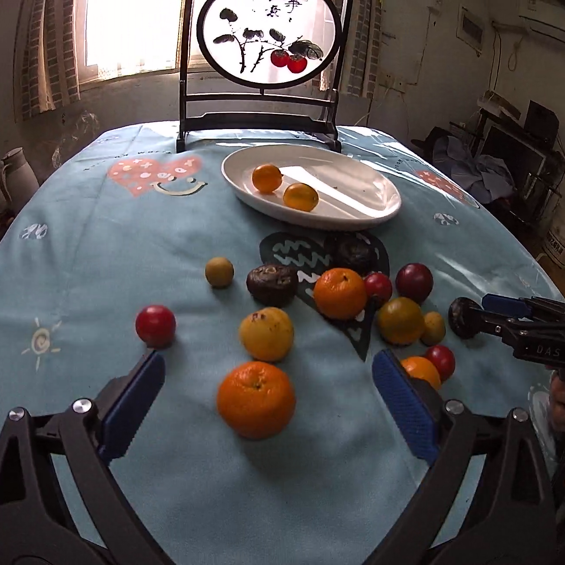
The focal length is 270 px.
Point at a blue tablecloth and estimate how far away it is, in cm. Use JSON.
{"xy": [93, 243], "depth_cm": 24.7}
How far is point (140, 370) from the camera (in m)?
0.088
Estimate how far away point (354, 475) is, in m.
0.126
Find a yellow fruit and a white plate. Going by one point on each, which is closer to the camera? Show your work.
Yellow fruit: at (266, 334), depth ≈ 16.7 cm
White plate: at (380, 204), depth ≈ 35.8 cm
Depths: 16.7 < 35.8
Answer: yellow fruit
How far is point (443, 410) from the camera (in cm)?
6.1
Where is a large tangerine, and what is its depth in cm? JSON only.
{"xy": [256, 399], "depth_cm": 13.0}
